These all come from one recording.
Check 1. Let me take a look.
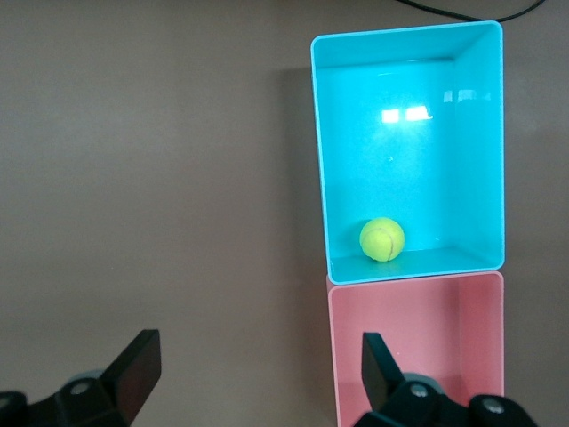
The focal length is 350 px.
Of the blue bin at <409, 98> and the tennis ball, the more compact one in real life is the tennis ball.
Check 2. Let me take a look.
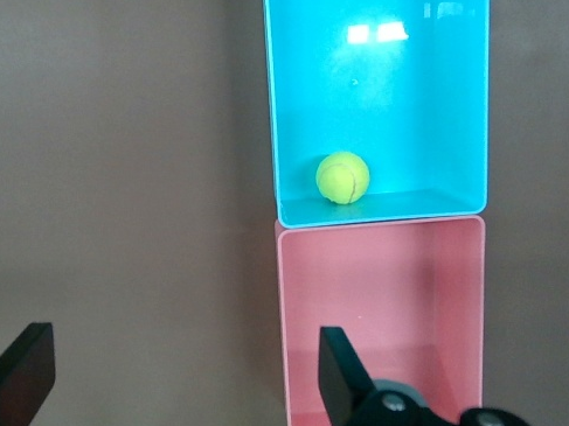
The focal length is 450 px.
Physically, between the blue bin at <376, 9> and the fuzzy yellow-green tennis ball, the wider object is the blue bin.
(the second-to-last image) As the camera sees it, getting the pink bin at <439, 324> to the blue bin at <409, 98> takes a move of 6.7 cm left, 36.8 cm up and 4.7 cm back.
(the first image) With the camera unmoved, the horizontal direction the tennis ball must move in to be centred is left.
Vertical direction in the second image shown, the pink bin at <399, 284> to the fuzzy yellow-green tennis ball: up.
